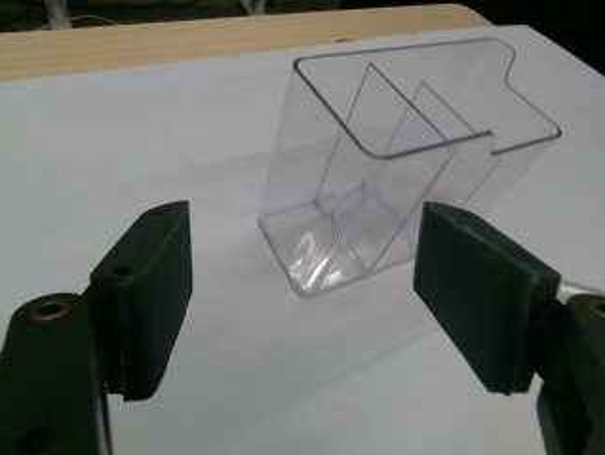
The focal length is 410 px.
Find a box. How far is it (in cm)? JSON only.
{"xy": [392, 181], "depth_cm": 15.2}
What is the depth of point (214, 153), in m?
0.270
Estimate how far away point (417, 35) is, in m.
0.430
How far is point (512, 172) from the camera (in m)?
0.205
